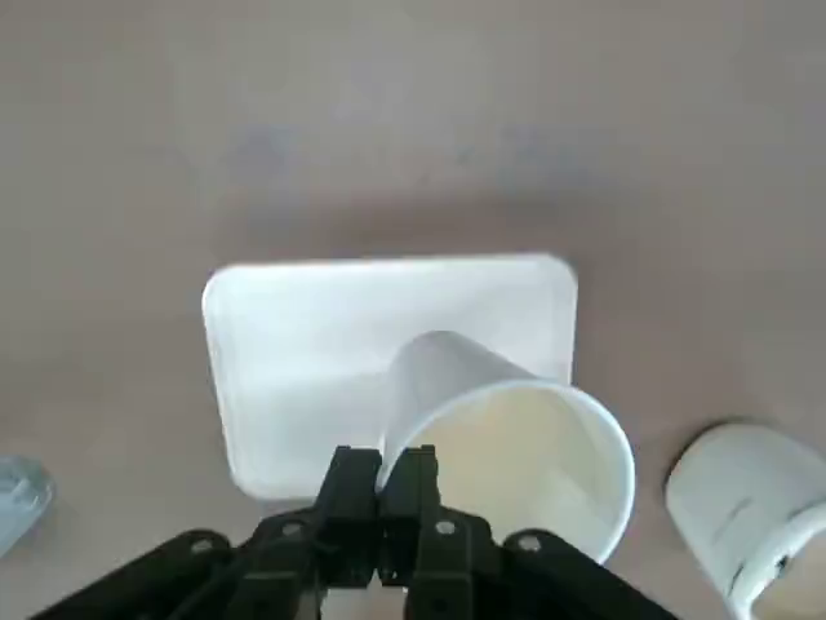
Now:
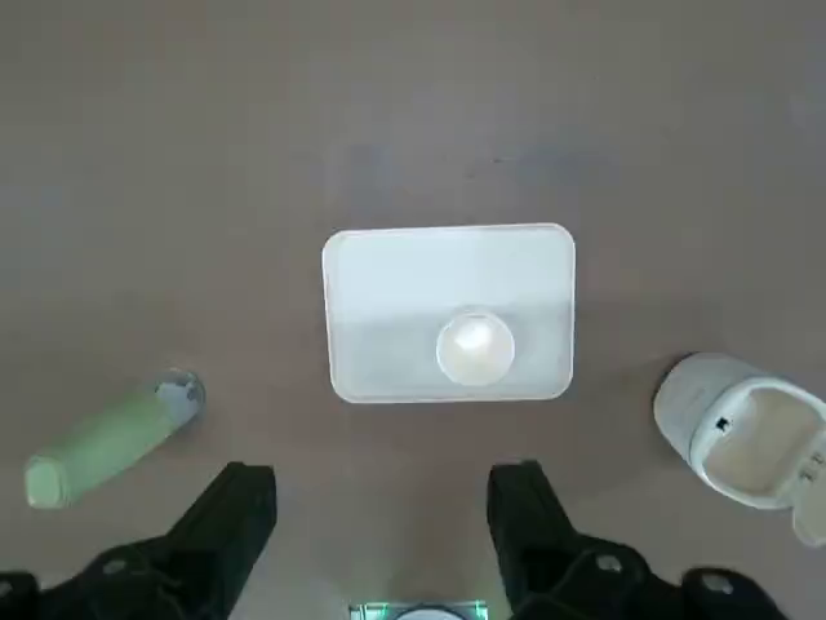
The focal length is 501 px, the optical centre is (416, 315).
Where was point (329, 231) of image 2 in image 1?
[209, 267]
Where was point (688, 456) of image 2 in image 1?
[727, 590]
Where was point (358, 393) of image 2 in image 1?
[269, 482]
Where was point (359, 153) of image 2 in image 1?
[247, 143]
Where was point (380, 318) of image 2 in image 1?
[295, 386]
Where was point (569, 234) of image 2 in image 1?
[568, 269]
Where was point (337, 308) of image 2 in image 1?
[231, 373]
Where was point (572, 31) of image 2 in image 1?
out of view
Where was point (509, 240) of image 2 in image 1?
[480, 277]
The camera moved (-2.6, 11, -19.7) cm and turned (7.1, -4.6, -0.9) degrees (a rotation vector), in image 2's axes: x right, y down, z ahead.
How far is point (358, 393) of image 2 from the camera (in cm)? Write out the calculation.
Match in image 1: (269, 482)
Lens distortion: small
With the camera's turn undone = (269, 482) rotated by (-7.1, 4.6, 0.9) degrees = (302, 548)
Shift in y = 548 − 393 = 155 px
Pixels from centre = 548 − 315 = 233 px
Depth = (focal length × move down − pixels from centre × move ahead) ÷ shift = (501 × 11 − 233 × (-19.7)) ÷ 155 = (5511 − (-4590.1)) ÷ 155 = 10101.1 ÷ 155 = 65.2 cm
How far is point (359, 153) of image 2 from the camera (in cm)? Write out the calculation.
Match in image 1: (247, 143)
Lens distortion: small
With the camera's turn undone = (247, 143) rotated by (-7.1, 4.6, 0.9) degrees = (298, 211)
Shift in x = 298 − 359 = -61 px
Pixels from centre = 298 − 416 = -118 px
Depth = (focal length × move right − pixels from centre × move ahead) ÷ shift = (501 × (-2.6) − (-118) × (-19.7)) ÷ (-61) = (-1302.6 − 2324.6) ÷ (-61) = -3627.2 ÷ (-61) = 59.5 cm
